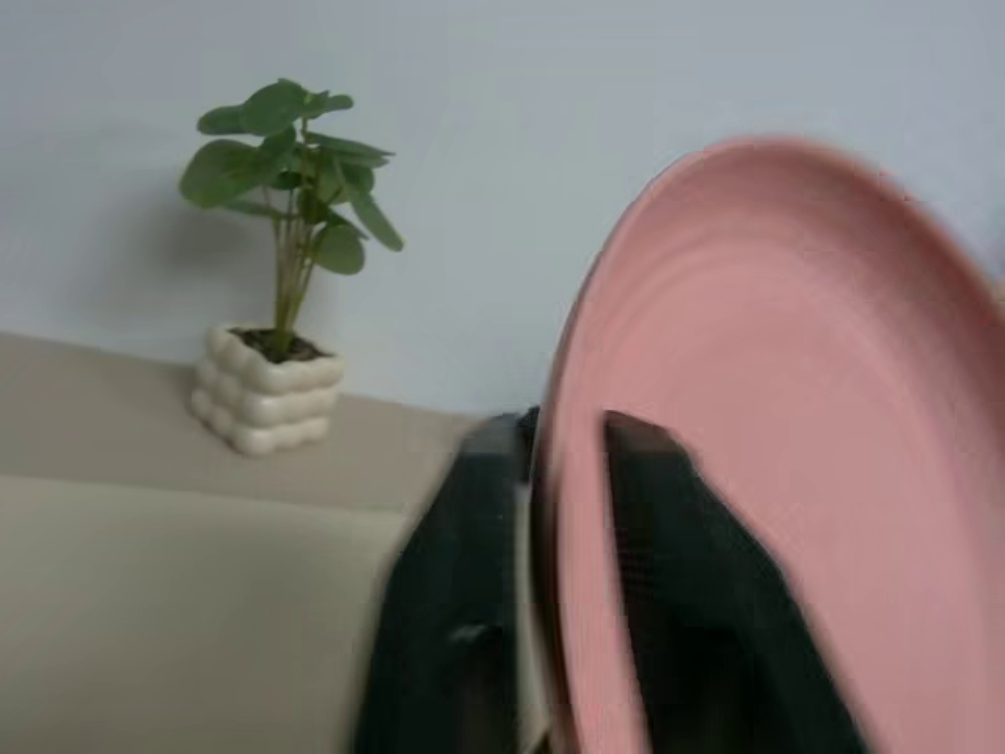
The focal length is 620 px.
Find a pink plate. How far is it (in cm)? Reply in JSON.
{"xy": [776, 310], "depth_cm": 16.2}
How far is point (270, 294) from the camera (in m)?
0.572
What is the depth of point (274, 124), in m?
0.407
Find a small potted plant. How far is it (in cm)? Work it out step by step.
Pixel: (267, 384)
Edges: (283, 79), (304, 441)
Size in the image = √((304 - 283)² + (441 - 79)²) = 363 px
True size ≈ 27.3 cm
Distance from the camera = focal length × true size / size in the image = 620 × 27.3 / 363 = 46.6 cm
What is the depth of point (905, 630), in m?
0.160
